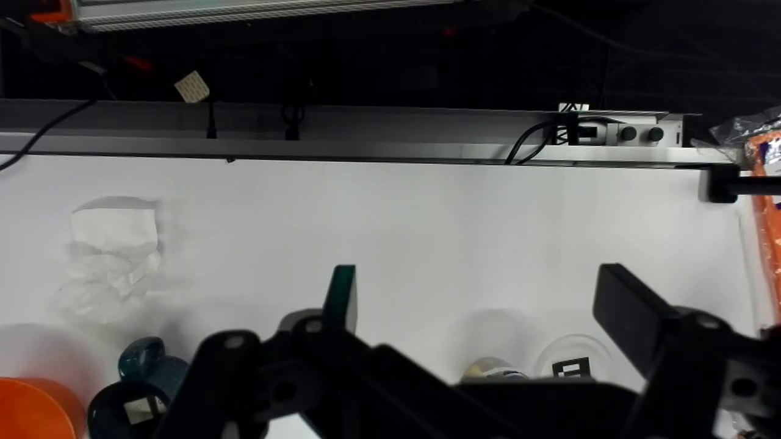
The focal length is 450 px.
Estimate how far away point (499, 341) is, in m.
0.635
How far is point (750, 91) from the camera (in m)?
1.468
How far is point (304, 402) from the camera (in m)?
0.116
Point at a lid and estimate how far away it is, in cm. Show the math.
Position in the image: (572, 362)
Edge pixels: (540, 354), (611, 358)
Span in pixels = sqrt((611 - 540)^2 + (358 - 354)^2) = 71 px
Real span ≈ 10.4 cm
Depth = focal length * real span / span in pixels = 450 * 10.4 / 71 = 65.9 cm
